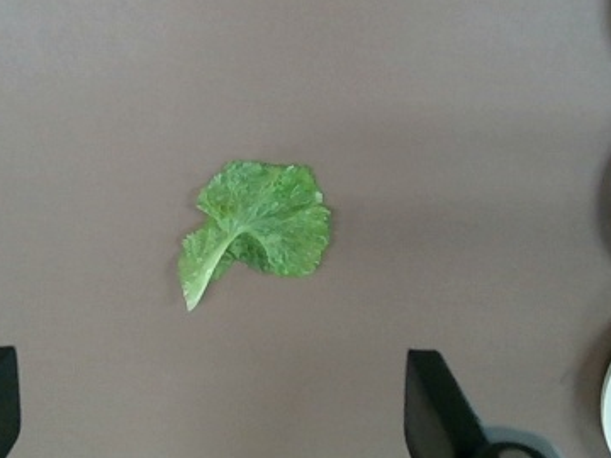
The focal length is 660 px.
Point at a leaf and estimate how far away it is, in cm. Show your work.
Location: (269, 224)
Endpoints: (184, 243), (321, 202)
Span in pixels = √((321 − 184)² + (243 − 202)²) = 143 px
Actual span ≈ 14.0 cm
Distance from the camera = focal length × actual span ÷ span in pixels = 660 × 14.0 ÷ 143 = 64.6 cm
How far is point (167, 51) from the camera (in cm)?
62.8
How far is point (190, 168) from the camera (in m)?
0.64
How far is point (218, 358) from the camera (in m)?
0.67
